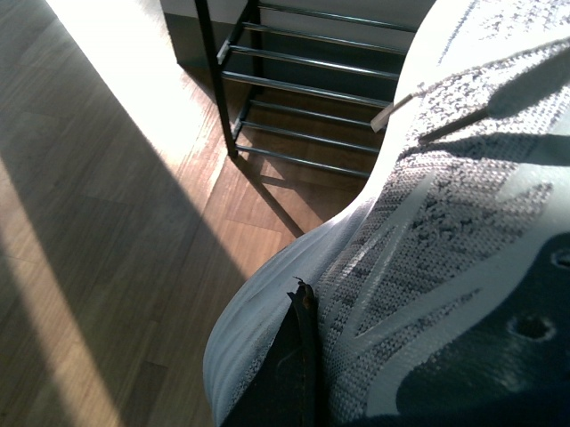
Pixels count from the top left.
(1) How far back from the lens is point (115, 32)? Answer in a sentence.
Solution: Point (115, 32) appears at a camera distance of 34.5 in.
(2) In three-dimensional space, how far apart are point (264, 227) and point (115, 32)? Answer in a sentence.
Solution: The estimated distance from point (115, 32) to point (264, 227) is 26.2 in.
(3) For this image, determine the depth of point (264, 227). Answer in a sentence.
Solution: Measured from the camera, point (264, 227) is 24.6 in away.
